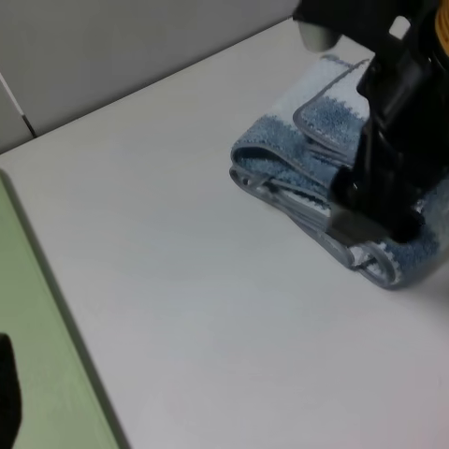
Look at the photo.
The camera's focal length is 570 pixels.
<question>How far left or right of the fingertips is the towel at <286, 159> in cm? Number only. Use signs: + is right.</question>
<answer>4.4</answer>
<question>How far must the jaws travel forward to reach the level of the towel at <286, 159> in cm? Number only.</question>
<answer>36.0</answer>
